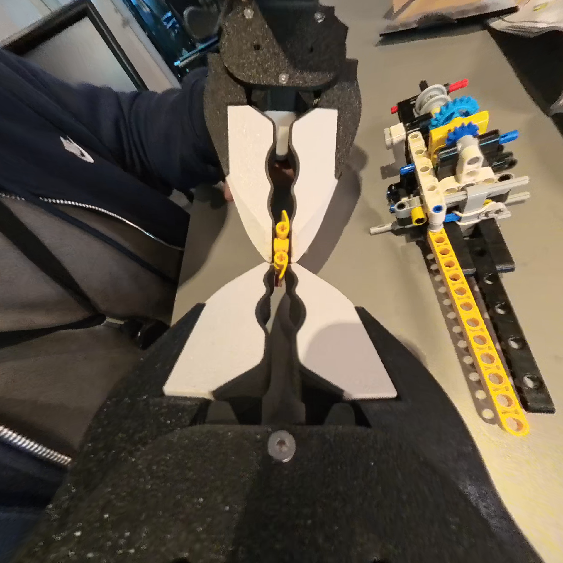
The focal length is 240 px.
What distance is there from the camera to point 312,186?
0.138 meters

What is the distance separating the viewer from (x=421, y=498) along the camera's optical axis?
0.142ft

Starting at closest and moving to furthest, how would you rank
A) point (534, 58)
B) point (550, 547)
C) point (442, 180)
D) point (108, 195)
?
point (550, 547)
point (442, 180)
point (534, 58)
point (108, 195)

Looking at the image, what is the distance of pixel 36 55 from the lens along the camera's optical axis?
50.6 cm

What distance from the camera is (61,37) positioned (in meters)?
0.509

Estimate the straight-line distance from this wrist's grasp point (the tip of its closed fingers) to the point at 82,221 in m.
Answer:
0.206

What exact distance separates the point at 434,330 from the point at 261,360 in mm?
113

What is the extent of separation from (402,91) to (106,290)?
1.128ft

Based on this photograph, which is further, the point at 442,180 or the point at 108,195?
the point at 108,195

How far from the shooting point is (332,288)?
10.6cm

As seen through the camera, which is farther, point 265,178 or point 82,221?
point 82,221

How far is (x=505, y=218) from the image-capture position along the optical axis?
14.4 cm

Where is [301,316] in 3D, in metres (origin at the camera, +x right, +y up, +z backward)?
(0.008, -0.014, -0.092)

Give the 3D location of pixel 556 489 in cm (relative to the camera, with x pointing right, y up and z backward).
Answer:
(10.8, -8.2, -9.3)

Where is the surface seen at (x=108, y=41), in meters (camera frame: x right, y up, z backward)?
(-0.393, 0.547, -0.538)

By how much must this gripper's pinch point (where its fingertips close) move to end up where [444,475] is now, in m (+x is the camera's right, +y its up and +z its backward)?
(0.032, -0.047, 0.098)

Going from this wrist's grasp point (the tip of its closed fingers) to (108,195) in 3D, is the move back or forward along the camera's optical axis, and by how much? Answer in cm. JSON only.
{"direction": "forward", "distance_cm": 11.1}

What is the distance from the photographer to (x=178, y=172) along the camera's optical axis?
1.016 feet

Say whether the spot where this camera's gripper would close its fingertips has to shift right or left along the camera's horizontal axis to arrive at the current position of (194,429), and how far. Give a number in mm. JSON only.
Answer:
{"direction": "left", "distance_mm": 19}

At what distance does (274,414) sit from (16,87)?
14.26 inches

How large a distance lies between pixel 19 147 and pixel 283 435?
31.1 centimetres

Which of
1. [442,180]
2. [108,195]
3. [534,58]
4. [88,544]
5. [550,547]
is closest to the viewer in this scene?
[88,544]

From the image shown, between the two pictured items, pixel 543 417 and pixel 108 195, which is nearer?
pixel 543 417

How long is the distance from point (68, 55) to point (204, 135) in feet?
1.902

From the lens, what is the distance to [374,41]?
301 millimetres

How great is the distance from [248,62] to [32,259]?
0.201m

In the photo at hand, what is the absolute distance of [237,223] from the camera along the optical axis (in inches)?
10.18
